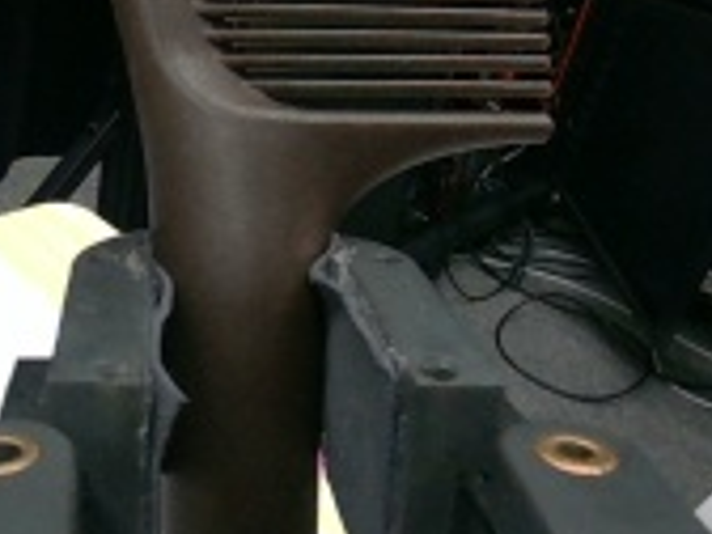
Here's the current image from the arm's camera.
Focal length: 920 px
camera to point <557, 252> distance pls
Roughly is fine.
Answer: 79 inches
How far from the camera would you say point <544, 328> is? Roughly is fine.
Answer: 70 inches
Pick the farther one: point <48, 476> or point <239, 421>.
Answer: Point <239, 421>
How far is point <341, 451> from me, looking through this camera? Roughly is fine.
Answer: 4 inches
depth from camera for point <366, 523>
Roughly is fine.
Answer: 3 inches
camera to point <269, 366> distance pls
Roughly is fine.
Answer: 4 inches
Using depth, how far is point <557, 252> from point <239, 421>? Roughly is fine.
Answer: 77 inches
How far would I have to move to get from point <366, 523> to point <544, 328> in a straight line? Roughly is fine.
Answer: 68 inches
